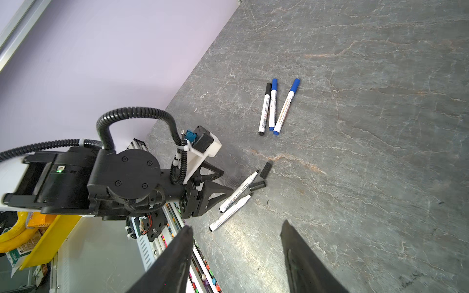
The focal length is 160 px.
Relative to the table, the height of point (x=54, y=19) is 342 millimeters.
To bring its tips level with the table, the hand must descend 253 millimeters.
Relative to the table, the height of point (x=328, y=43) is 0 millimeters.
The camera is 346 millimeters above the table.
